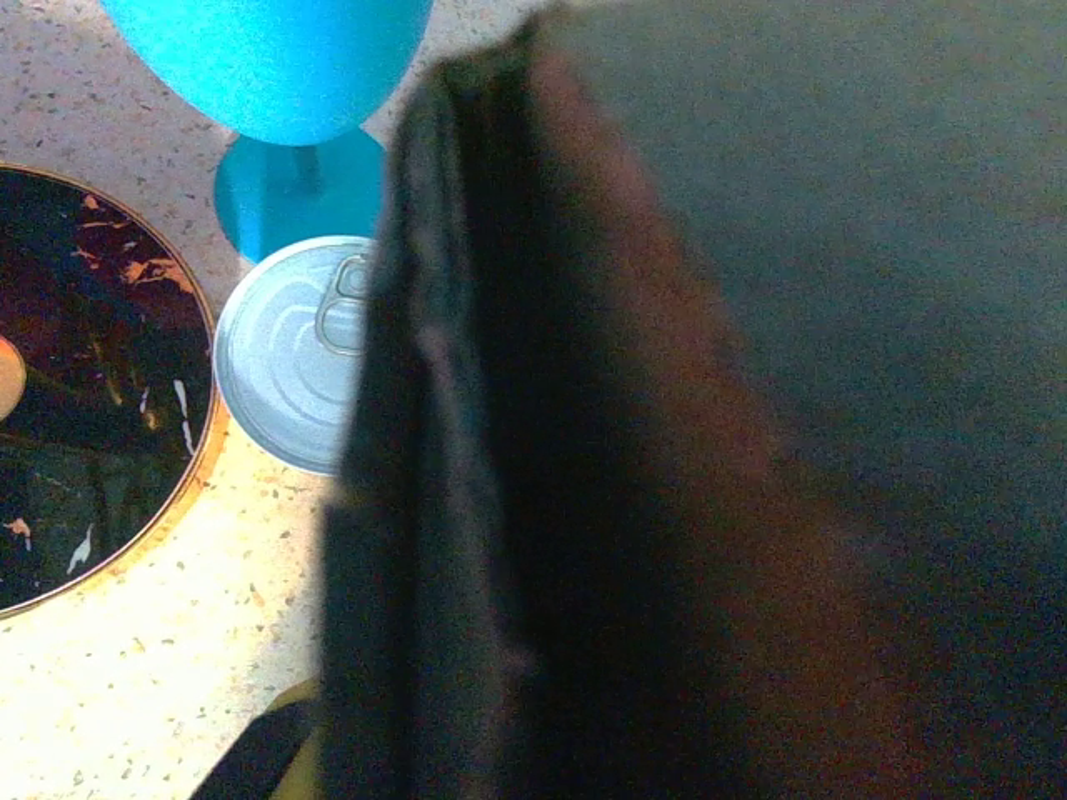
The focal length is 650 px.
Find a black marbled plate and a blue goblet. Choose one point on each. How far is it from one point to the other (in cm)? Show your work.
Black marbled plate: at (105, 317), depth: about 21.9 cm
Blue goblet: at (290, 74), depth: about 14.1 cm
Offset in the image plane: about 10.2 cm
Depth offset = 21.9 - 14.1 = 7.8 cm
Straight-line distance = sqrt(offset in the image plane^2 + depth offset^2) = sqrt(10.2^2 + 7.8^2) = 12.8 cm
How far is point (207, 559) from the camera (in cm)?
23.2
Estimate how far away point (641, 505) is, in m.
0.178
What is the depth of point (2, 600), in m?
0.197
